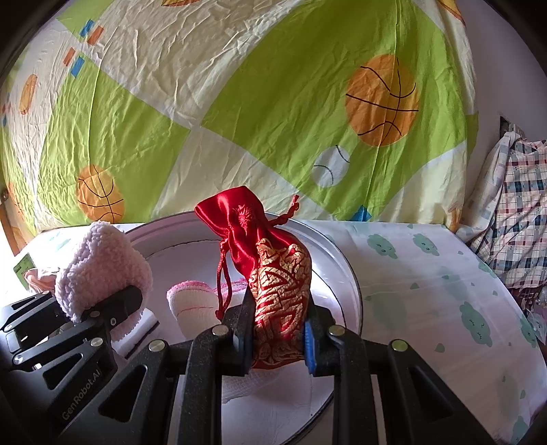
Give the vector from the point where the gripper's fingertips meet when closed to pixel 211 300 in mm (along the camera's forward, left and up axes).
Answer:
(27, 52, -15)

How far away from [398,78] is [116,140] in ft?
1.579

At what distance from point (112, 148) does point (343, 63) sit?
0.408 m

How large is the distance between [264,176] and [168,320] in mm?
257

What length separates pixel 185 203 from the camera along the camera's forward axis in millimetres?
360

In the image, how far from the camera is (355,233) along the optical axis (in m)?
0.328

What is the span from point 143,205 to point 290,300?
15.22 inches

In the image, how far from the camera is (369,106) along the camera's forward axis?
256 mm

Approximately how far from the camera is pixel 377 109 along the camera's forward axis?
0.844 feet

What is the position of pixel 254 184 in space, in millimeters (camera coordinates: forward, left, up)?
(344, 36, 86)

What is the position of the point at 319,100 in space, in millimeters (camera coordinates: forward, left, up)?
(265, -65, 205)

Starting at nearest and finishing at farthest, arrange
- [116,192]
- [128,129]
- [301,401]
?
[301,401] < [128,129] < [116,192]

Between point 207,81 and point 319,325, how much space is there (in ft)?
1.045

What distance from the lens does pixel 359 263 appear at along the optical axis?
0.869 feet

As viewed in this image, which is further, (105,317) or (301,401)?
(301,401)

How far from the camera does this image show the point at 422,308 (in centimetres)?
18.5

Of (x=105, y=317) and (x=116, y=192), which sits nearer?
(x=105, y=317)

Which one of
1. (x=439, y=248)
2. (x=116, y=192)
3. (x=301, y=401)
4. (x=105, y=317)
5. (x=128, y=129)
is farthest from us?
(x=116, y=192)

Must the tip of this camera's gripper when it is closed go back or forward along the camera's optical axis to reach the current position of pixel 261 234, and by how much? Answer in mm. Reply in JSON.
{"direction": "back", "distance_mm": 19}

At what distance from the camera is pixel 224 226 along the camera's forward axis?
0.384 feet

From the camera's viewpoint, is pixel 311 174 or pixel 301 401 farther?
pixel 311 174

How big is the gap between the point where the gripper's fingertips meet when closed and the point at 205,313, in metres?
0.058

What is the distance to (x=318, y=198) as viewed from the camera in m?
0.346

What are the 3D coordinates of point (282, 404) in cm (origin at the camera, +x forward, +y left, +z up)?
(11.5, -0.5, -12.1)

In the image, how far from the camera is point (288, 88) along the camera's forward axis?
0.843 ft

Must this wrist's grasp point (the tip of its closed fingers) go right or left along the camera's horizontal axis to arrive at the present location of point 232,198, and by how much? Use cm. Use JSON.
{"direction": "left", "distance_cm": 2.6}
